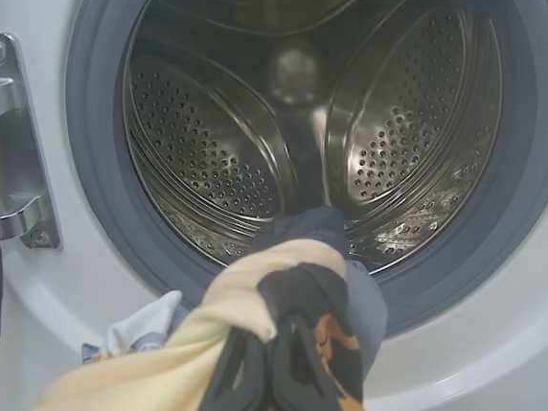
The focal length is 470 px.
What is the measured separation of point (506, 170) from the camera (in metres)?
0.346

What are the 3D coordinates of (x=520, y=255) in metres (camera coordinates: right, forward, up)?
(0.188, 0.352, -0.038)

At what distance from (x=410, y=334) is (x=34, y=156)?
1.017 feet

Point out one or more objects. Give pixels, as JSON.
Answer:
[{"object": "steel drum", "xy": [301, 95]}]

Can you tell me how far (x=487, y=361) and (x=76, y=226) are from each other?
0.343 meters

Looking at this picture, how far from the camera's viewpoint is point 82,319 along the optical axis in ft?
1.167

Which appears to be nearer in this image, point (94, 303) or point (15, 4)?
point (15, 4)

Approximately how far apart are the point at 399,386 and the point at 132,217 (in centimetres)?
26.6

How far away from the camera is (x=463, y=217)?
0.391 metres

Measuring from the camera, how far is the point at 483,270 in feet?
1.153

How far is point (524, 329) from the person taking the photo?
37.3 cm

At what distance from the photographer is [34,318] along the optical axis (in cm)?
33.5

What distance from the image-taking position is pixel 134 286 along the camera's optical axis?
0.350 m

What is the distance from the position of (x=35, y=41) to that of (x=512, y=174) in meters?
0.325

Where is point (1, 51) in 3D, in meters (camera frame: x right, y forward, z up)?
(-0.157, 0.271, 0.089)

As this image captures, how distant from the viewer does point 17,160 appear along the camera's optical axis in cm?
29.5

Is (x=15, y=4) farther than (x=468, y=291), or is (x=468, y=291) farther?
(x=468, y=291)
